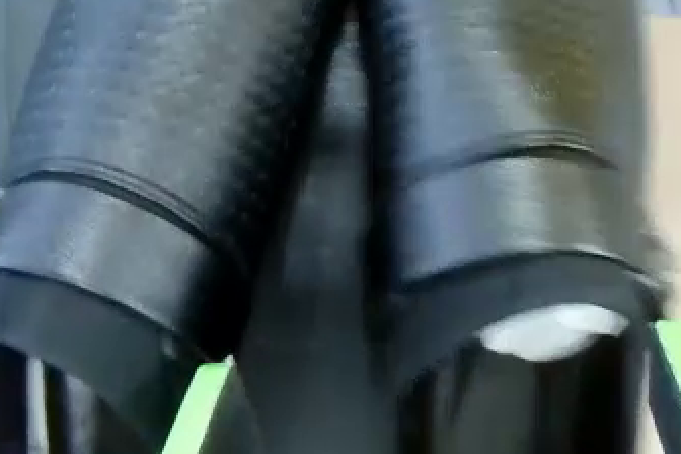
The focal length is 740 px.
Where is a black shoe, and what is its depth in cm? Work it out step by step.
Location: (501, 19)
Edge pixels: (376, 170), (643, 158)
Apparent span = sqrt((643 - 376)^2 + (170 - 158)^2) = 267 px
Actual span: about 6.3 cm
Depth = focal length * actual span / apparent span = 740 * 6.3 / 267 = 17.5 cm
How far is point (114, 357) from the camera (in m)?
0.137
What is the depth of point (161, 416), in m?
0.142
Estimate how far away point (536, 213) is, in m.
0.149
